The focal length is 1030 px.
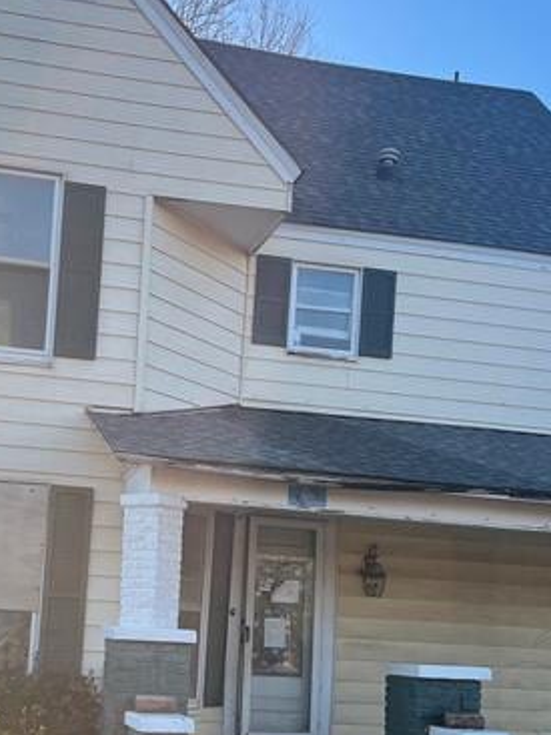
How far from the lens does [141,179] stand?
8.88 metres

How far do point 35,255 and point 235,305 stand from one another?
2.22 metres

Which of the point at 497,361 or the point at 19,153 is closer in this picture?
the point at 19,153

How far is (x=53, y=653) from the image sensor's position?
7.72 meters

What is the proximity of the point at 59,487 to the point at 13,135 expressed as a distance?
293cm

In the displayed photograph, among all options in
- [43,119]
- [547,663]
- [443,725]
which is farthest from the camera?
[547,663]

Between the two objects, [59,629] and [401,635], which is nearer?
[59,629]

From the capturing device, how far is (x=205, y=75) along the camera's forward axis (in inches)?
363

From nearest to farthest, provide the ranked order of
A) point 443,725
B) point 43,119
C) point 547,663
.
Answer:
point 443,725 → point 43,119 → point 547,663

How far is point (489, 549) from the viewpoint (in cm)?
1065

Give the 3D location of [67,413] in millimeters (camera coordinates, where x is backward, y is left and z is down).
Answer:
(-8242, 1674, 370)

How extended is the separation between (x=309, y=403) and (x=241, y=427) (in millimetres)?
1724

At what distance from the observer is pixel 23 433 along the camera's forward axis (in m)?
8.10

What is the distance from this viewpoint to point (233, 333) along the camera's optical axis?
995 centimetres

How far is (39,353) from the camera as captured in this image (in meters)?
8.33

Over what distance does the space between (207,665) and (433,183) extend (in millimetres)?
6129

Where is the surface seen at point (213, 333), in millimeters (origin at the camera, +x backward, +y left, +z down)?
(-9618, 577, -302)

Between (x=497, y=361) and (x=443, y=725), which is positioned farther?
(x=497, y=361)

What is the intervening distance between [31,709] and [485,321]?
6435 mm

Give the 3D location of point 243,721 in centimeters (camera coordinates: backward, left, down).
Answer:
(-940, 29, 332)

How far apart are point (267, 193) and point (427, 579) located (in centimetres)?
415

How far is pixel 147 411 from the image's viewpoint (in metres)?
8.48

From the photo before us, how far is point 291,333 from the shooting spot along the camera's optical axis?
1040cm
